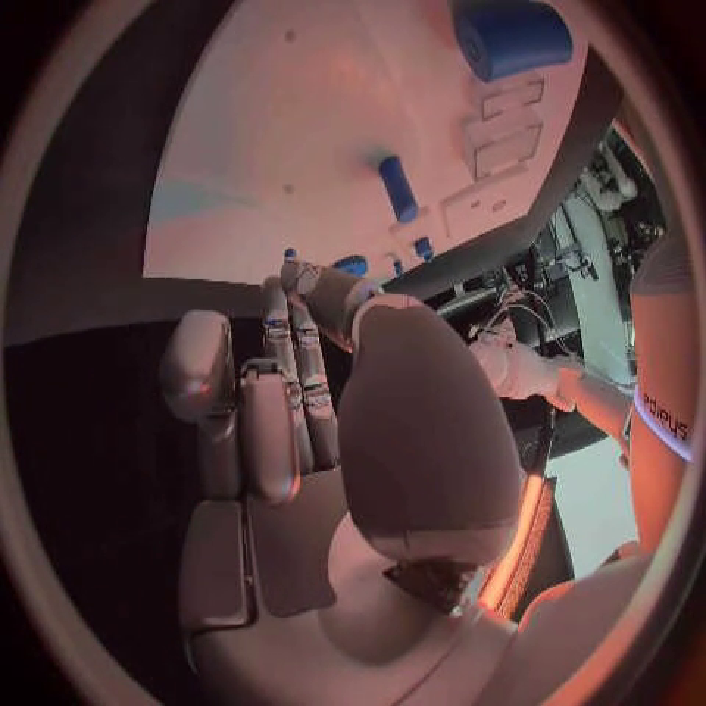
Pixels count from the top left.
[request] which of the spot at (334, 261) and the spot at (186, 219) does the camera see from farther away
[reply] spot at (334, 261)
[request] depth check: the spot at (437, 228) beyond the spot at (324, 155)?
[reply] Yes.
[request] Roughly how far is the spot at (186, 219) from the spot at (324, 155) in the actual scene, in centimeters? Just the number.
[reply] 10.2
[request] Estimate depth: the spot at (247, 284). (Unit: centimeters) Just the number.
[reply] 23.0
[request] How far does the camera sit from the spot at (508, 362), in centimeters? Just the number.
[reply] 33.4
